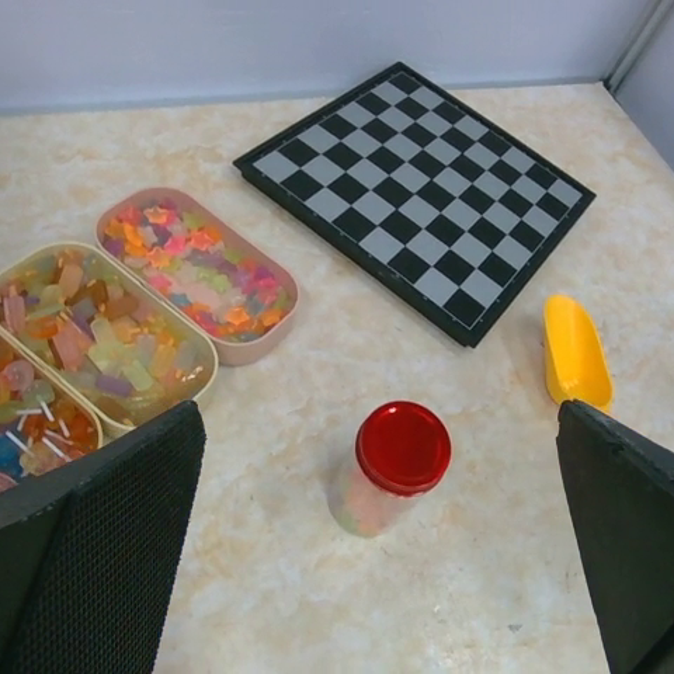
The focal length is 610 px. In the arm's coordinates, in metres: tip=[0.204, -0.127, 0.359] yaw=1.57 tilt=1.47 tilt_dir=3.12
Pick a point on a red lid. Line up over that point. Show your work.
Red lid: pixel (402, 445)
Going straight down, the gripper lands at: (259, 633)
Gap right in the picture ~ 0.072 m
Gap up in the picture ~ 0.099 m
Picture right, in the arm's axes = (cos(yaw), sin(yaw)) = (cos(1.57), sin(1.57)) = (0.001, 1.000)
Picture up, in the arm's axes = (-sin(yaw), cos(yaw)) = (-1.000, 0.001)
Move = gap right * picture right + gap up * picture up = 0.072 * (0.001, 1.000) + 0.099 * (-1.000, 0.001) = (-0.099, 0.072) m
Target = tip + move = (0.204, -0.127) + (-0.099, 0.072) = (0.105, -0.055) m
Length of the move = sqrt((-0.099)**2 + 0.072**2) = 0.122 m
Lined up before the move (within 0.02 m)? 0.122 >= 0.02, so no
